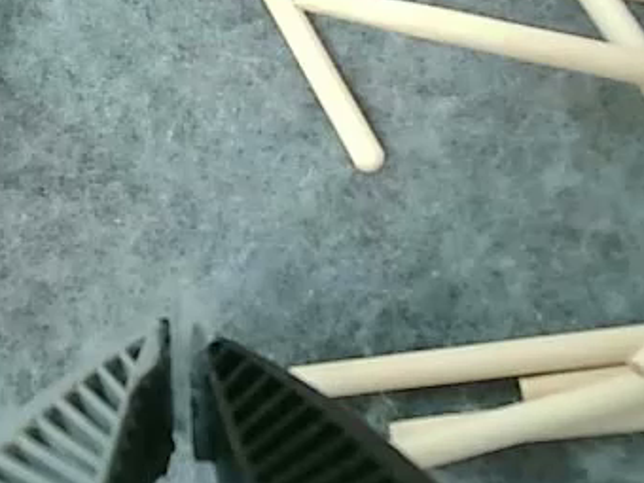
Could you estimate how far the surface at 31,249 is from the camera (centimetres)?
about 15.4 cm
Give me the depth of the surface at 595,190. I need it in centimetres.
about 14.5 cm
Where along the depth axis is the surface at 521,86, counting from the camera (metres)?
about 0.148 m
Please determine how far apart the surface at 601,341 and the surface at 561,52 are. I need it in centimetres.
about 4.7 cm
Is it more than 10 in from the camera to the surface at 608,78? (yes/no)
no
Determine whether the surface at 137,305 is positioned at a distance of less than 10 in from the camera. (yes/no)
yes
